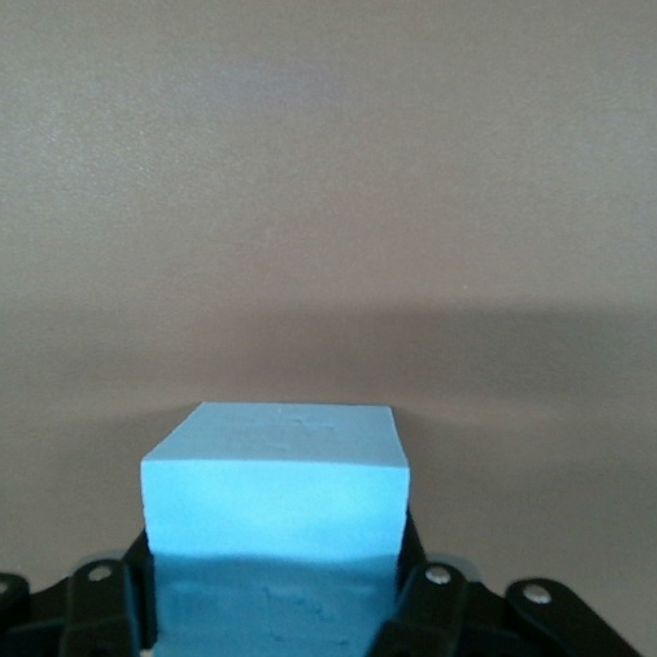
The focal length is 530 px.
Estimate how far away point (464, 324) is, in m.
0.171
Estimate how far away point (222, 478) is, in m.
0.121
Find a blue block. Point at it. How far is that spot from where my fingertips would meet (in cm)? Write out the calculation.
Where the fingertips would meet: at (289, 524), depth ≈ 16.4 cm
Blue block: at (276, 501), depth ≈ 12.3 cm
Ahead = object depth - fingertip depth = 12.3 - 16.4 = -4.1 cm
Right of the fingertips ≈ 0.0 cm
Down from the fingertips ≈ -2.0 cm
Distance = sqrt(ahead^2 + right^2 + down^2) = sqrt((-4.1)^2 + 0.0^2 + (-2.0)^2) = 4.6 cm
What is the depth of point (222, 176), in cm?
16.3
